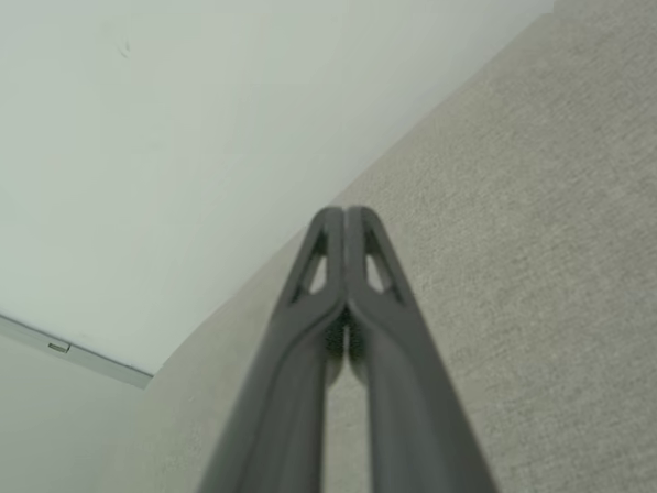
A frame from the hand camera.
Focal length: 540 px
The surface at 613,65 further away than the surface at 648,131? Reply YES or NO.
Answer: YES.
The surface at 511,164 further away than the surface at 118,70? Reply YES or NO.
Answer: NO.
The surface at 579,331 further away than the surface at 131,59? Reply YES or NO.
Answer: NO.
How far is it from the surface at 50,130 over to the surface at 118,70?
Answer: Roughly 0.144 metres.
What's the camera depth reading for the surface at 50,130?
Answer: Roughly 0.706 metres from the viewpoint.
